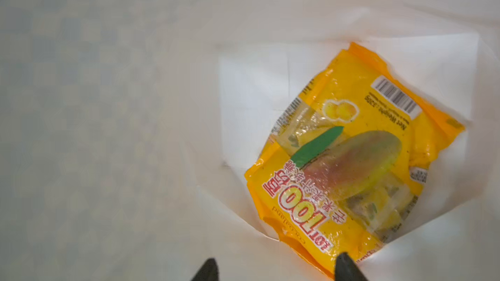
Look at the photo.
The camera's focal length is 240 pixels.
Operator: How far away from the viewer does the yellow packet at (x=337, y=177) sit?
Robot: roughly 8.3 inches
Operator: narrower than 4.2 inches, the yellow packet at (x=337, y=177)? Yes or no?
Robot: no
